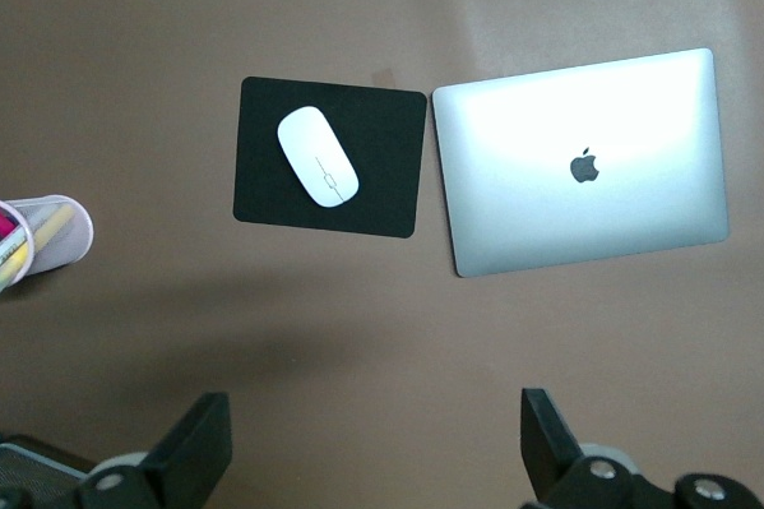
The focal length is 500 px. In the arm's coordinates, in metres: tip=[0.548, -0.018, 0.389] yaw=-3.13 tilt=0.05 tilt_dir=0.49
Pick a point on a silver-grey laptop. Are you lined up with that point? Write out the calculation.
Silver-grey laptop: at (582, 163)
Where the gripper would land: (415, 231)
Offset right in the picture ≈ 0.183 m
Offset up in the picture ≈ 0.073 m
Picture right, in the arm's axes = (cos(yaw), sin(yaw)) = (cos(-3.13), sin(-3.13)) = (-1.000, -0.012)
Picture up, in the arm's axes = (-sin(yaw), cos(yaw)) = (0.012, -1.000)
Move = offset right × picture right + offset up × picture up = 0.183 × (-1.000, -0.012) + 0.073 × (0.012, -1.000) = (-0.182, -0.075) m
Goal = tip + move = (0.548, -0.018) + (-0.182, -0.075) = (0.366, -0.093) m
Distance to move = √((-0.182)² + (-0.075)²) = 0.197 m
Lined up (within 0.02 m)? 0.197 ≥ 0.02, so no
